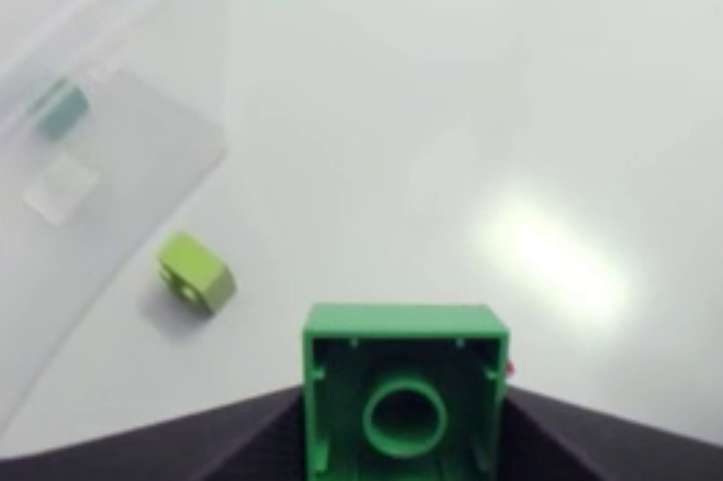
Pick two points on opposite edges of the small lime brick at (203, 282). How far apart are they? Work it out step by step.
Real size ~ 4.1 cm
Edge pixels: (164, 244), (225, 304)
Size in pixels = sqrt((225 - 164)**2 + (304 - 244)**2) = 86 px
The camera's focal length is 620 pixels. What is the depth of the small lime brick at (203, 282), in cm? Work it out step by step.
Depth = focal length * real size / size in pixels = 620 * 4.1 / 86 = 29.6 cm
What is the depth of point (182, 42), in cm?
24.3
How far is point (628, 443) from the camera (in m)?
0.07
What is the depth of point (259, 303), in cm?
31.1
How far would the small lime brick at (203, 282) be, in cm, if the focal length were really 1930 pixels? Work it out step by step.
Depth = focal length * real size / size in pixels = 1930 * 4.1 / 86 = 92.0 cm
